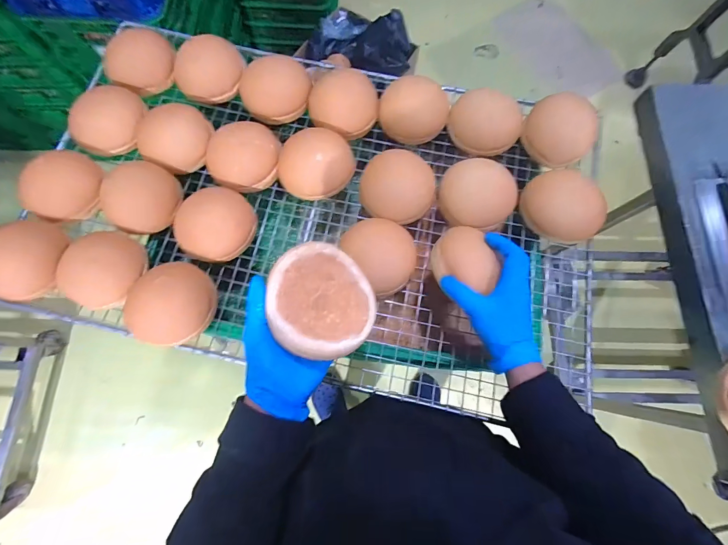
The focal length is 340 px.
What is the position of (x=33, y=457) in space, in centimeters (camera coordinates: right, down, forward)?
(-123.9, 69.6, 127.5)

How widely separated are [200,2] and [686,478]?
2008mm

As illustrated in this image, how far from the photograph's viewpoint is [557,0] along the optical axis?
5.787 ft

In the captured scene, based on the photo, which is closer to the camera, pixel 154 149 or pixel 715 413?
pixel 715 413

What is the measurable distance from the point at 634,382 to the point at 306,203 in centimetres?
104.4

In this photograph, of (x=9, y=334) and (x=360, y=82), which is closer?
(x=360, y=82)

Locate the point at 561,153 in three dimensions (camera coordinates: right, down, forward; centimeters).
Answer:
(30.3, -18.2, 51.9)

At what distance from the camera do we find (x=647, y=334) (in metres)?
1.342

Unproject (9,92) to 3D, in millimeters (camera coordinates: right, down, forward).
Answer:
(-1206, -614, 1157)

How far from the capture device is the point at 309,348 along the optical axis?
0.335m

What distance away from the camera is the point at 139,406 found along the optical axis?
130.9 cm

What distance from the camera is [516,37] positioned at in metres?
1.651

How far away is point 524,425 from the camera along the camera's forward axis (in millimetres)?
392

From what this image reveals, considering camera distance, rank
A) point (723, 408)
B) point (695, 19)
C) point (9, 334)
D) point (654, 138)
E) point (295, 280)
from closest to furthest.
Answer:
point (295, 280) < point (723, 408) < point (654, 138) < point (9, 334) < point (695, 19)

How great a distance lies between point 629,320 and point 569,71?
1.183 m

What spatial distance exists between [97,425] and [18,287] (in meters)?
1.147

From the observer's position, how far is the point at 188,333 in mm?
469

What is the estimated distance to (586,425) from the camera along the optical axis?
365 mm

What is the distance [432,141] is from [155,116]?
466mm

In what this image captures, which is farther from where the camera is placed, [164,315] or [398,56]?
[398,56]

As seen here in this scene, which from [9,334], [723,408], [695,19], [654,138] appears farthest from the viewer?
[695,19]

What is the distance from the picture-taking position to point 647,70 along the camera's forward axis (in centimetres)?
158.7

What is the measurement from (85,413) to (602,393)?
1805mm
